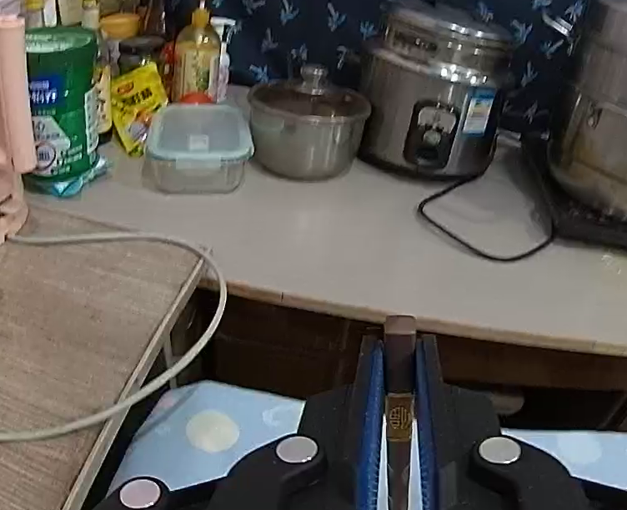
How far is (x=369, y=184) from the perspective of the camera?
2.569 ft

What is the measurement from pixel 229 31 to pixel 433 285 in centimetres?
76.3

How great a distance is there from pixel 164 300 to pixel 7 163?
217 millimetres

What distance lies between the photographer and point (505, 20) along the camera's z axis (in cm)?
87.3

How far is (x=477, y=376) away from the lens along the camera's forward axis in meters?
0.706

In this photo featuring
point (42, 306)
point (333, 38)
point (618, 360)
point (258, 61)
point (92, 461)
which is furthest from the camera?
point (258, 61)

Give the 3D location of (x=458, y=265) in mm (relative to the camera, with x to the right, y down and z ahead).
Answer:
(181, 15, 624)

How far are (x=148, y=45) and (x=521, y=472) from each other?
2.813 ft

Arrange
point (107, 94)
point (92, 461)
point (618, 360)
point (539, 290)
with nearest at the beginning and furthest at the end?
point (92, 461), point (539, 290), point (618, 360), point (107, 94)

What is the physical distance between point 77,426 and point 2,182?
297 mm

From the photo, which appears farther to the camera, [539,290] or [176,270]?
[539,290]

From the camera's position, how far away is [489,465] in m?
0.071

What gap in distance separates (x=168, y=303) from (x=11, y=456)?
214 millimetres

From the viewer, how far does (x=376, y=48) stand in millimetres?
745

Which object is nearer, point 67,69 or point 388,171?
point 67,69

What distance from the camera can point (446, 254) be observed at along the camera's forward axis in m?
0.645

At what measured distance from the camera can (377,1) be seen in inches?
35.90

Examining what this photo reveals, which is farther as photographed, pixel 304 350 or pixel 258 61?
pixel 258 61

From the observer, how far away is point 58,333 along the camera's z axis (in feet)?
1.382

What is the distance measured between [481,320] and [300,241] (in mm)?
237

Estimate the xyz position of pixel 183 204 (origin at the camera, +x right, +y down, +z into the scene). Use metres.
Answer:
(-0.177, -0.064, 0.672)

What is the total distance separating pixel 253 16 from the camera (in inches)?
39.50

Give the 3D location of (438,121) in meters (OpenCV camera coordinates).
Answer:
(0.184, -0.198, 0.726)
